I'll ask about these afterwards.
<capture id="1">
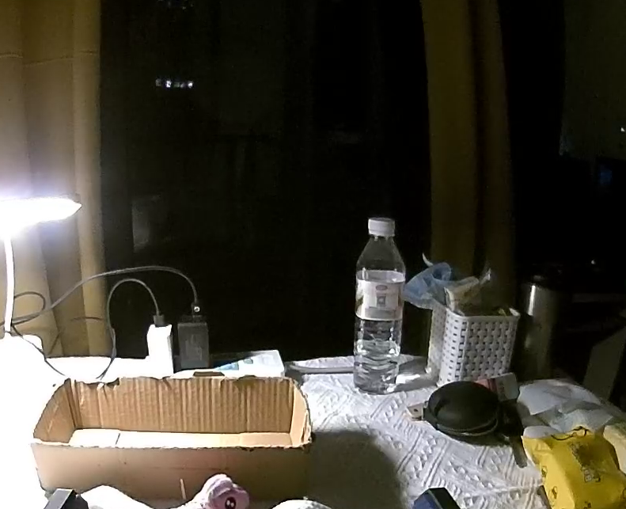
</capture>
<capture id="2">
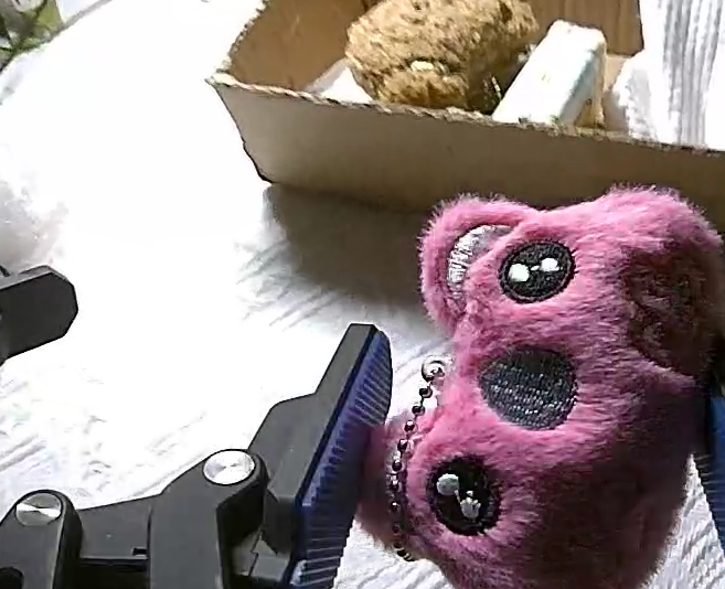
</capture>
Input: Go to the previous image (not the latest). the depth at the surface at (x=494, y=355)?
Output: 61.9 centimetres.
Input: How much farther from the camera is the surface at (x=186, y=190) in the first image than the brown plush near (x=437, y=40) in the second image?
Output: 52.4 centimetres.
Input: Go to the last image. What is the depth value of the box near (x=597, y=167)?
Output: 19.0 centimetres.
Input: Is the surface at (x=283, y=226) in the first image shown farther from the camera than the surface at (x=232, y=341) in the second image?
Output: Yep.
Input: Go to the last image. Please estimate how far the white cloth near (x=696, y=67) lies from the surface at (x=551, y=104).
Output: 6.6 centimetres.
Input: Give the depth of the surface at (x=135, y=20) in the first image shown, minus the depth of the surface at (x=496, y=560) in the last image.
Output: 57.6 centimetres.
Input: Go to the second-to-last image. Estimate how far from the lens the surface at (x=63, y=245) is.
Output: 66.9 centimetres.
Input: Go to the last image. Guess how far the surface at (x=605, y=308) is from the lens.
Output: 9.1 centimetres.
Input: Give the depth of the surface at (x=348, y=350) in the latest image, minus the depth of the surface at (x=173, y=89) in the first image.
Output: -60.0 centimetres.
